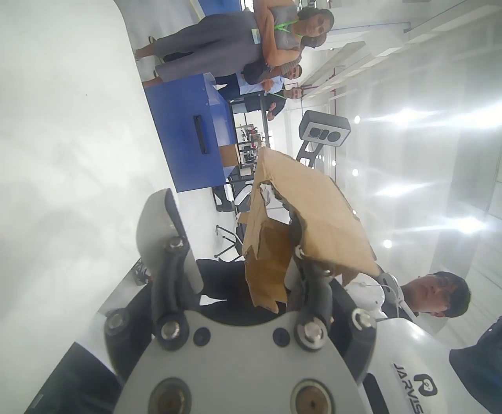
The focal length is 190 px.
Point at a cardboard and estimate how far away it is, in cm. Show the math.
Position in the image: (229, 153)
Endpoints: (227, 145), (232, 166)
Apparent size = sqrt((232 - 227)**2 + (166 - 145)**2) = 22 px
Actual size ~ 8.6 cm
Depth = focal length * actual size / apparent size = 190 * 8.6 / 22 = 74.3 cm
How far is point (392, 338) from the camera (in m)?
0.33
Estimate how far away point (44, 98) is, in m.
0.25
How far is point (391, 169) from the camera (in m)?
4.62
